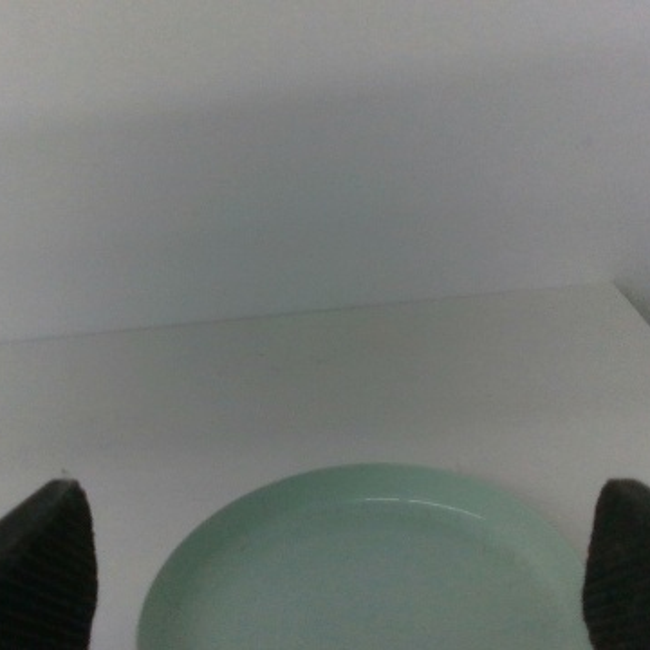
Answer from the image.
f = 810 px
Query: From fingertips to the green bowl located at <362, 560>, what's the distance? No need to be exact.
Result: 27 centimetres.
